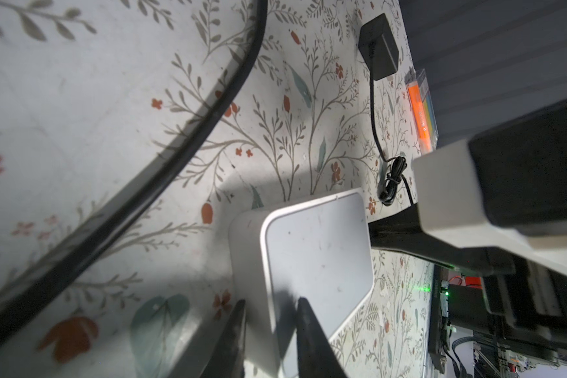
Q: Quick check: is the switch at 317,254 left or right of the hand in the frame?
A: right
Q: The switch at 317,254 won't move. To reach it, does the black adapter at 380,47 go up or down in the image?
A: down
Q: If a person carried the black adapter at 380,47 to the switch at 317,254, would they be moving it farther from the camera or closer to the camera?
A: closer
